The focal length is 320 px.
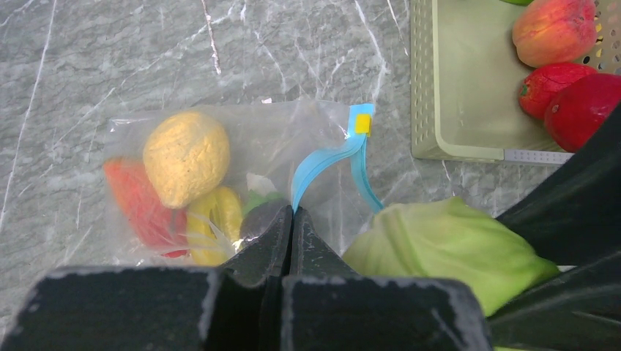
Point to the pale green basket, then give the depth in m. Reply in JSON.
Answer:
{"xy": [454, 102], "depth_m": 0.378}

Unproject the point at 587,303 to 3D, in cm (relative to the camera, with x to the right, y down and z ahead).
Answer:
(9.6, 4.3, 10.8)

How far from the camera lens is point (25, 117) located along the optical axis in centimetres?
34.4

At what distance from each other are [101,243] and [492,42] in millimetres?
514

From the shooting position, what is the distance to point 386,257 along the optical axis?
0.136 metres

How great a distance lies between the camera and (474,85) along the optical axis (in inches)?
15.09

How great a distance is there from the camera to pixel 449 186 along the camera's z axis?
0.367 m

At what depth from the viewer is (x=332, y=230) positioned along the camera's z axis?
0.350 metres

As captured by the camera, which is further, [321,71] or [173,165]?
[321,71]

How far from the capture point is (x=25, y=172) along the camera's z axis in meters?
0.336

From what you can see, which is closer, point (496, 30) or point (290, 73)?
point (290, 73)

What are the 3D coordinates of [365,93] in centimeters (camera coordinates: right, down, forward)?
(6.7, -9.9, 37.5)

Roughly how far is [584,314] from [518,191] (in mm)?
303

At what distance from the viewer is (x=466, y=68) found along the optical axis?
15.20 inches

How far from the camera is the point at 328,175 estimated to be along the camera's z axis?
35.8 centimetres

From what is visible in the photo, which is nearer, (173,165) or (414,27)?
(173,165)

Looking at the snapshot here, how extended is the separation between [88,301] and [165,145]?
0.807ft

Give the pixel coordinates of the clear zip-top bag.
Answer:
[242, 161]

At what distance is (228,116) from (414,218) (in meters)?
0.275
